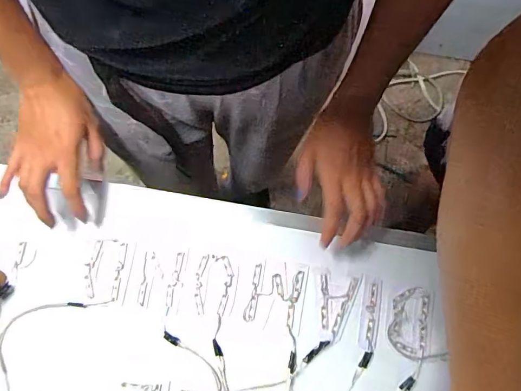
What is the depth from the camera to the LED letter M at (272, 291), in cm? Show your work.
Opposite edges: (277, 258), (263, 330)
True size across the line of sight ≈ 8.4 cm
Apparent size = √((277 − 263)² + (330 − 258)²) = 73 px
Focal length ≈ 430 px
Depth = focal length × true size / apparent size = 430 × 8.4 / 73 = 49.5 cm
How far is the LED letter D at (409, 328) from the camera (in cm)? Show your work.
Opposite edges: (417, 286), (408, 359)
True size across the line of sight ≈ 8.3 cm
Apparent size = √((417 − 408)² + (359 − 286)²) = 74 px
Depth = focal length × true size / apparent size = 430 × 8.3 / 74 = 48.2 cm
